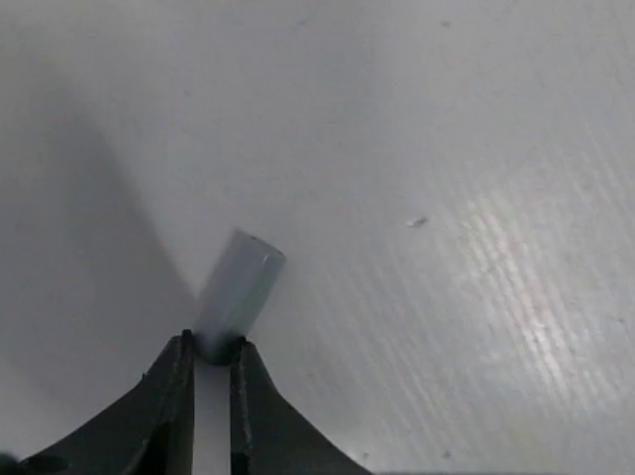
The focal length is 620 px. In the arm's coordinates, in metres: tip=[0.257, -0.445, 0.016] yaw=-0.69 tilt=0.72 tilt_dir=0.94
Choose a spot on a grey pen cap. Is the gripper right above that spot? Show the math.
Grey pen cap: at (250, 265)
Going straight down, the gripper lands at: (219, 351)
Gap right in the image ≈ 0.008 m
Gap up in the image ≈ 0.022 m
Image right, in the arm's axes = (cos(yaw), sin(yaw)) = (cos(-0.69), sin(-0.69)) = (0.771, -0.637)
Image up, in the arm's axes = (-sin(yaw), cos(yaw)) = (0.637, 0.771)
Move = gap right · image right + gap up · image up = 0.008 · (0.771, -0.637) + 0.022 · (0.637, 0.771) = (0.020, 0.012) m
Goal = tip + move = (0.257, -0.445) + (0.020, 0.012) = (0.277, -0.433) m
Distance to move = √(0.020² + 0.012²) = 0.023 m
Lined up (within 0.02 m)? 0.023 ≥ 0.02, so no
